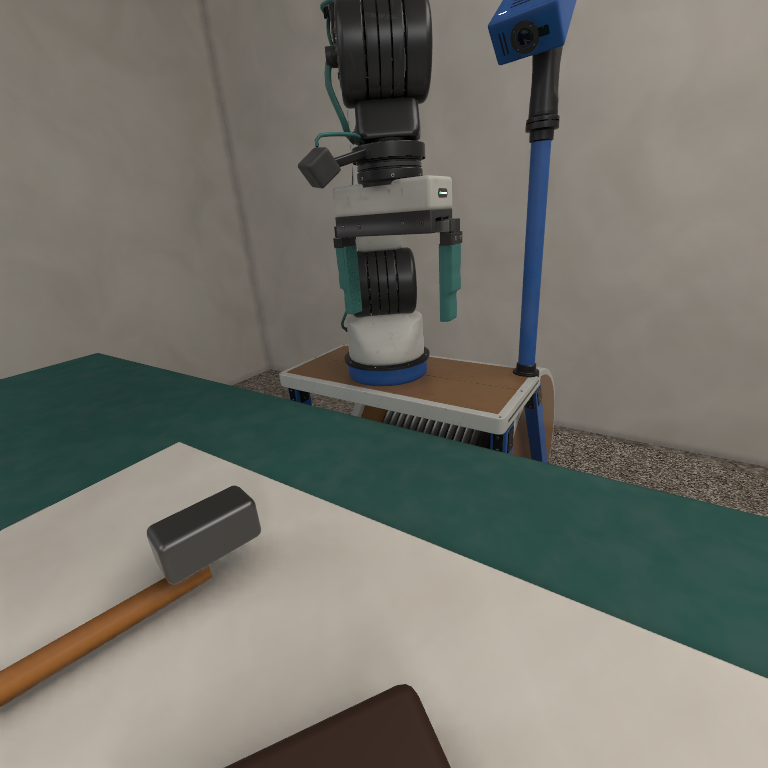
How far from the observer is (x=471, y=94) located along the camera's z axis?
6.339ft

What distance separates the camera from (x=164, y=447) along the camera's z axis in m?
0.749

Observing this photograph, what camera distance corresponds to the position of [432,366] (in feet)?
2.944

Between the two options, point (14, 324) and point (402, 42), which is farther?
point (14, 324)

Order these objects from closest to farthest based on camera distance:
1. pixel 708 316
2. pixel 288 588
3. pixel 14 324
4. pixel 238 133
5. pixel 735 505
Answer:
1. pixel 288 588
2. pixel 735 505
3. pixel 708 316
4. pixel 14 324
5. pixel 238 133

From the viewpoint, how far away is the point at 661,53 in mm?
1537

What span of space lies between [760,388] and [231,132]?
3348mm

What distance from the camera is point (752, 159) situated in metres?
1.505

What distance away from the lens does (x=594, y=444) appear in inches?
81.72

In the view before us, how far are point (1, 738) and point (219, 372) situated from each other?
295.8cm

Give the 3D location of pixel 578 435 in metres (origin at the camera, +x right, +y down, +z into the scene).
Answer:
(1.030, 0.273, 2.166)

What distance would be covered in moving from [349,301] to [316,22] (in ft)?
8.457

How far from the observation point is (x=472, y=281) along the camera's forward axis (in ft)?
7.387

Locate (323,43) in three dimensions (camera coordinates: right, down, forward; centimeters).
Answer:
(-33.1, -186.2, 223.7)

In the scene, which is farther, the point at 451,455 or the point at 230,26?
the point at 230,26

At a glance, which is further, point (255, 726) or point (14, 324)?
point (14, 324)

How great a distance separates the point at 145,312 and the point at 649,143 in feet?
9.131

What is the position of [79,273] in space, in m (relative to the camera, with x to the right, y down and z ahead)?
(-1.678, -0.609, 2.255)

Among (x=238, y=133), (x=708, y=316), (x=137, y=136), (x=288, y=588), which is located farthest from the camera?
(x=238, y=133)

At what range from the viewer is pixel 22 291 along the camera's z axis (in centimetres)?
206.6

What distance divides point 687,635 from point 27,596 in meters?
0.658

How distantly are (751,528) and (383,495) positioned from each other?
43.9 cm

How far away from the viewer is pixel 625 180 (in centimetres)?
173.0
